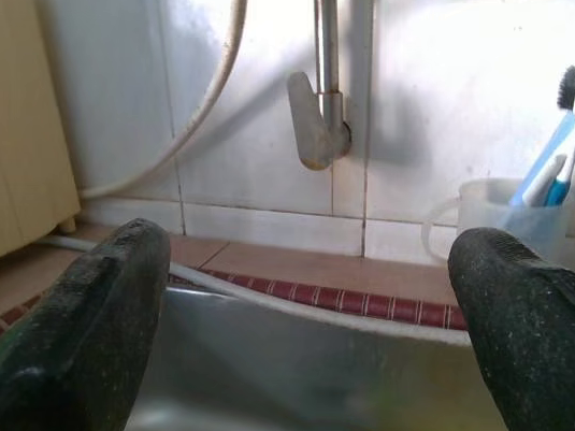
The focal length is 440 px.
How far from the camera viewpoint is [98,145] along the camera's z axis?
17.93 inches

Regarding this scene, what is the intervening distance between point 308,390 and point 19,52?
392 millimetres

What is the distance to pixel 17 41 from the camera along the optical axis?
0.380 m

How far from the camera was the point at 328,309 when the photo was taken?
1.090ft

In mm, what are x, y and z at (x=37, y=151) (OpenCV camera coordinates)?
(-239, -61, 403)

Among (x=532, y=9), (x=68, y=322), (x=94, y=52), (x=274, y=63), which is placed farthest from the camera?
(x=94, y=52)

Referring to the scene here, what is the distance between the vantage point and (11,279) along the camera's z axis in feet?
1.202

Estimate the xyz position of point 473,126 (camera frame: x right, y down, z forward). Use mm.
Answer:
(142, -68, 336)

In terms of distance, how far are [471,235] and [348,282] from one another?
0.871ft

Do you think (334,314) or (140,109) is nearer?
(334,314)

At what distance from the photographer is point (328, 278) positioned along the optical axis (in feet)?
1.192

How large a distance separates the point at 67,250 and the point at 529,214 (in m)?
0.402

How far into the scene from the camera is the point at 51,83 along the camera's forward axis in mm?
418

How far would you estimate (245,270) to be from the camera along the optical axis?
38.2cm

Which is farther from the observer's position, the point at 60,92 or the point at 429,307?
the point at 60,92

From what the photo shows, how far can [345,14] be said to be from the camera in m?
0.339

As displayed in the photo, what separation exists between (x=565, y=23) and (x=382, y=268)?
8.63 inches

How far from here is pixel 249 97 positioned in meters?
0.386

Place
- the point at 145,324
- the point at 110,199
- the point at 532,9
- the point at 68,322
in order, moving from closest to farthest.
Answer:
the point at 68,322 → the point at 145,324 → the point at 532,9 → the point at 110,199

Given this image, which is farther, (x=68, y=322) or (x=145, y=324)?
(x=145, y=324)

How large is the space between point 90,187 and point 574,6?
463mm

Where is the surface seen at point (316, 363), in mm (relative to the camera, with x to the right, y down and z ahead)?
(23, 118, 342)

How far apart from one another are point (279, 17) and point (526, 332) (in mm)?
338
